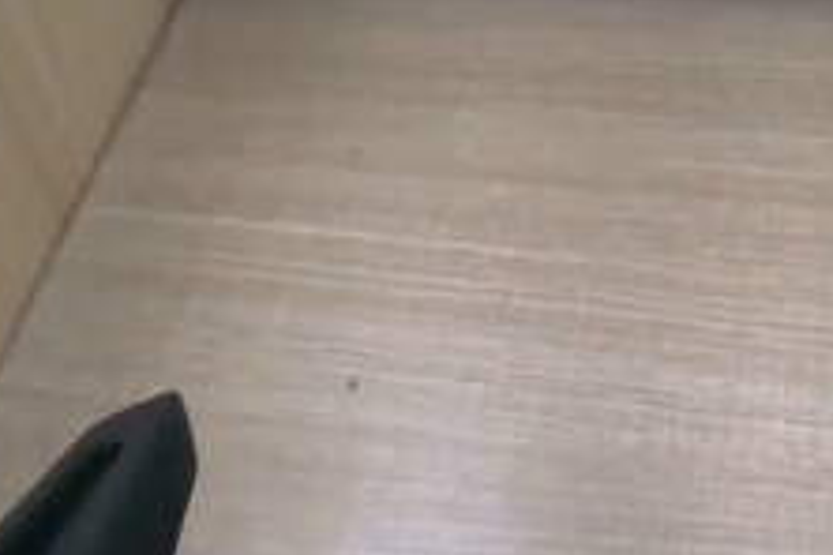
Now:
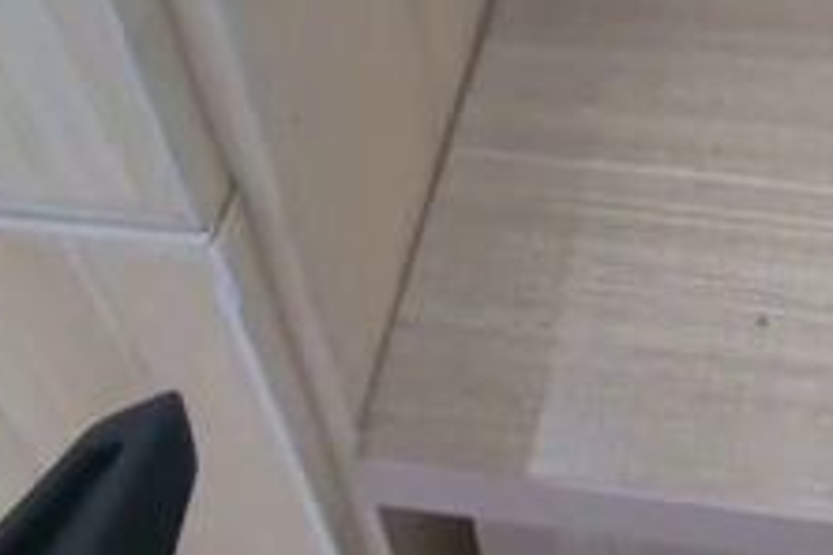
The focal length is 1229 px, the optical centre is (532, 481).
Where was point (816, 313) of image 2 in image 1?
[406, 374]
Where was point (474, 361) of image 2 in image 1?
[59, 428]
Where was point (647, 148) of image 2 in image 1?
[274, 204]
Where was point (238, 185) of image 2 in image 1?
out of view
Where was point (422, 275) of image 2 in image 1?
[25, 339]
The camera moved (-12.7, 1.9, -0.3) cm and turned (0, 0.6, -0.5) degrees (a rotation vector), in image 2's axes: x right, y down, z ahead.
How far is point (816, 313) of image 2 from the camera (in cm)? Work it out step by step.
Same point in image 1: (406, 374)
Lens distortion: small
With the camera's turn undone = (406, 374) rotated by (0, -0.6, 0.5) degrees = (394, 373)
Shift in x = 394 - 816 = -422 px
Pixels from centre = 394 - 532 = -138 px
Depth = (focal length * move right - pixels from centre * move ahead) / shift = (1229 * (-12.7) - (-138) * (-0.3)) / (-422) = (-15608.3 - 41.4) / (-422) = -15649.7 / (-422) = 37.1 cm
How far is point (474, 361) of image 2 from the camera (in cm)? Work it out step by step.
Same point in image 1: (59, 428)
Lens distortion: small
With the camera's turn undone = (59, 428) rotated by (0, -0.6, 0.5) degrees = (45, 424)
Shift in x = 45 - 474 = -429 px
Pixels from centre = 45 - 532 = -487 px
Depth = (focal length * move right - pixels from centre * move ahead) / shift = (1229 * (-12.7) - (-487) * (-0.3)) / (-429) = (-15608.3 - 146.1) / (-429) = -15754.4 / (-429) = 36.7 cm
